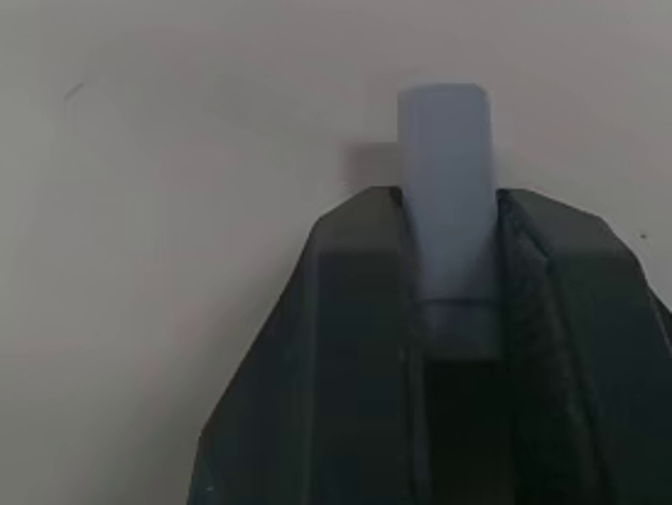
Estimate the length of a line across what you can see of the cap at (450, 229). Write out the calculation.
True span ≈ 2.7 cm
Edges: (441, 87), (460, 358)
Span in pixels = sqrt((460 - 441)^2 + (358 - 87)^2) = 272 px
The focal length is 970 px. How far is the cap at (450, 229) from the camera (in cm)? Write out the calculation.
Distance = focal length * true span / span in pixels = 970 * 2.7 / 272 = 9.6 cm
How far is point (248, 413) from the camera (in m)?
0.07
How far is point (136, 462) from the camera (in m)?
0.09
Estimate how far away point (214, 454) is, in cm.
6.7
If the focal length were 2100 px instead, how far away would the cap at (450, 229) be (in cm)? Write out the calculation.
Distance = focal length * true span / span in pixels = 2100 * 2.7 / 272 = 20.8 cm
